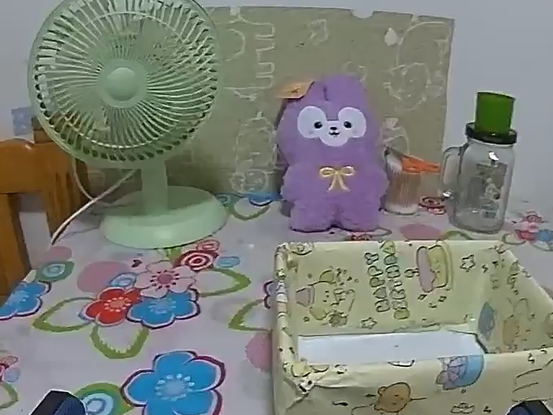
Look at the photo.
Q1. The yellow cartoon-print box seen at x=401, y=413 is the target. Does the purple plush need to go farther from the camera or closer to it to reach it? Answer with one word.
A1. Closer

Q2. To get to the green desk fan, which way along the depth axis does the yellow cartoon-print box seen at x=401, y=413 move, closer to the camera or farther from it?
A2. Farther

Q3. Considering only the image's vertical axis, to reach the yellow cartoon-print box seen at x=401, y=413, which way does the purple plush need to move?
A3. Down

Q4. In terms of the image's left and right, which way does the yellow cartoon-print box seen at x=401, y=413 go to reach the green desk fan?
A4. Left

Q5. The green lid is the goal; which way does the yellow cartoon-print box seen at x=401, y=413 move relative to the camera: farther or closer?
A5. Farther

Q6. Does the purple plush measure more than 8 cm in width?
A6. Yes

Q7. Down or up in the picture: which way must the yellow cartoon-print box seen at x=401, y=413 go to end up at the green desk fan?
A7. Up

